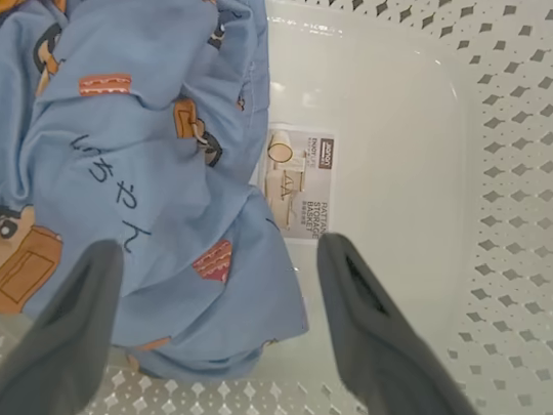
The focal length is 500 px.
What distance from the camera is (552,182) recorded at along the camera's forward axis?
8.61 inches

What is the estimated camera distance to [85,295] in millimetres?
83

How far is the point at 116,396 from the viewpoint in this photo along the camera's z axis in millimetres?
196

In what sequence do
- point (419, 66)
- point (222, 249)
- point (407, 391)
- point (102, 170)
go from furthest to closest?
point (419, 66), point (222, 249), point (102, 170), point (407, 391)

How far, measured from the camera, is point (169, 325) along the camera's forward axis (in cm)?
19.1

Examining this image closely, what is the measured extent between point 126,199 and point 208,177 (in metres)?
0.040

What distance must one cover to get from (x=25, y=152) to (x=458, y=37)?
0.659 ft

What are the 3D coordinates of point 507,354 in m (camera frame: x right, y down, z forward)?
(0.096, 0.061, 0.225)

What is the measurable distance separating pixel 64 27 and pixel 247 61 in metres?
0.081

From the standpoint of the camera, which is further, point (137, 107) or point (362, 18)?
point (362, 18)

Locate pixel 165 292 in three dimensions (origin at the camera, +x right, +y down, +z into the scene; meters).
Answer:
(-0.043, 0.033, 0.190)

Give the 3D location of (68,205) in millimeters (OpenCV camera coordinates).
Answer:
(-76, 0, 176)

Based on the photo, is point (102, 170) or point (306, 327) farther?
point (306, 327)

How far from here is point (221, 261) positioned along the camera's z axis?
0.202 m

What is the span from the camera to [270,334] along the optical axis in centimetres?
21.5

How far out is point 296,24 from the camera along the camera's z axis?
9.56 inches

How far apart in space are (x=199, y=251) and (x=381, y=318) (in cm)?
12.3

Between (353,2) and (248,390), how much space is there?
0.600 ft

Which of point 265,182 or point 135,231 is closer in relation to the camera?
point 135,231

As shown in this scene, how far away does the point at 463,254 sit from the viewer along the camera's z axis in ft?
0.844

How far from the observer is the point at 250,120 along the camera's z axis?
0.750ft

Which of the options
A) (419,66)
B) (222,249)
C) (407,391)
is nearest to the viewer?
(407,391)

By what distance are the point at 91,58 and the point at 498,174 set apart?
0.189 m
